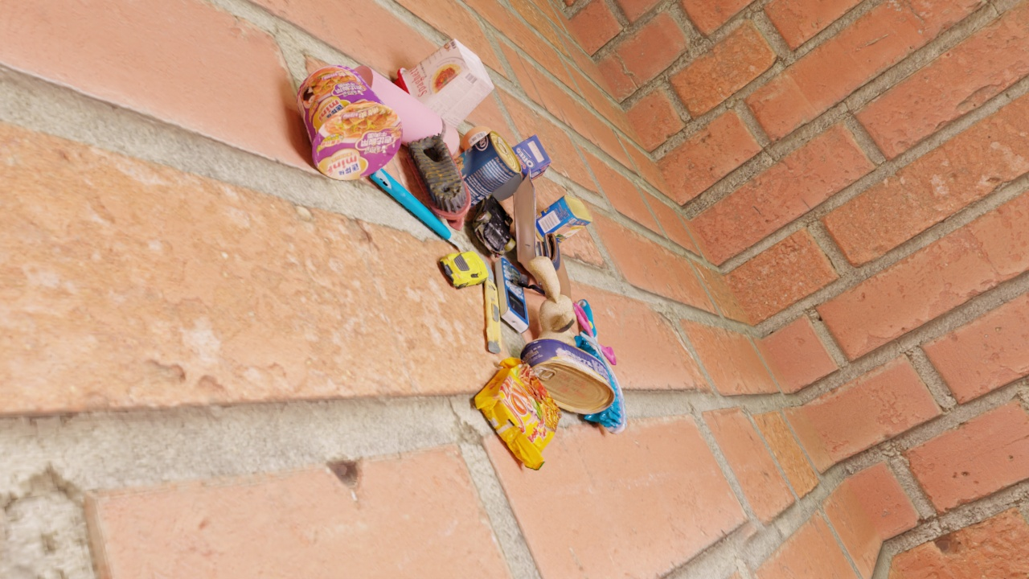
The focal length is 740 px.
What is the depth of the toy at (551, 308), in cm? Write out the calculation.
Opposite edges: (545, 256), (560, 341)
Actual size across the line of sight ≈ 12.5 cm
Apparent size = sqrt((560 - 545)^2 + (341 - 256)^2) = 86 px
Depth = focal length * actual size / apparent size = 740 * 12.5 / 86 = 107.6 cm
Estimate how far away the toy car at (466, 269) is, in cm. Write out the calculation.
Opposite edges: (441, 268), (487, 268)
Actual size across the line of sight ≈ 6.2 cm
Apparent size = 487 - 441 = 46 px
Depth = focal length * actual size / apparent size = 740 * 6.2 / 46 = 99.7 cm
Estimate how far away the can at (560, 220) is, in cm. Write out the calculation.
Opposite edges: (539, 235), (584, 204)
Actual size across the line of sight ≈ 10.2 cm
Apparent size = sqrt((584 - 539)^2 + (235 - 204)^2) = 55 px
Depth = focal length * actual size / apparent size = 740 * 10.2 / 55 = 137.2 cm
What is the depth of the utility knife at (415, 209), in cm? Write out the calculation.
Opposite edges: (373, 173), (461, 250)
Actual size across the line of sight ≈ 15.7 cm
Apparent size = sqrt((461 - 373)^2 + (250 - 173)^2) = 117 px
Depth = focal length * actual size / apparent size = 740 * 15.7 / 117 = 99.3 cm
